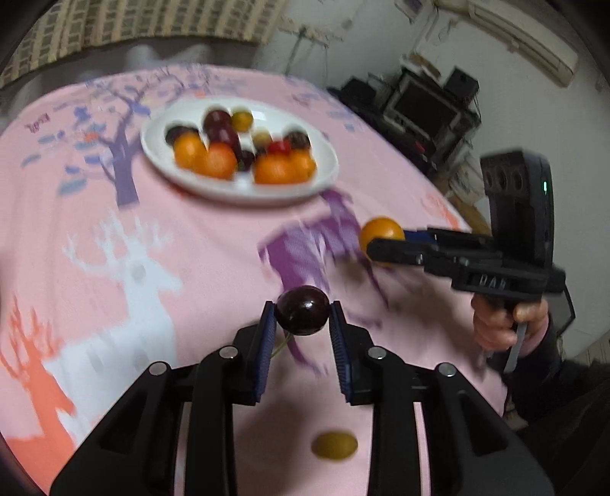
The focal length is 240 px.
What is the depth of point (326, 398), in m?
0.146
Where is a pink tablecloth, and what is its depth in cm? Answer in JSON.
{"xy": [213, 244], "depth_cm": 19.0}
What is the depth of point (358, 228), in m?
0.277
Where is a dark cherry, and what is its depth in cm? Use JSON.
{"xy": [302, 316], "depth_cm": 11.3}
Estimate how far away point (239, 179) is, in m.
0.244
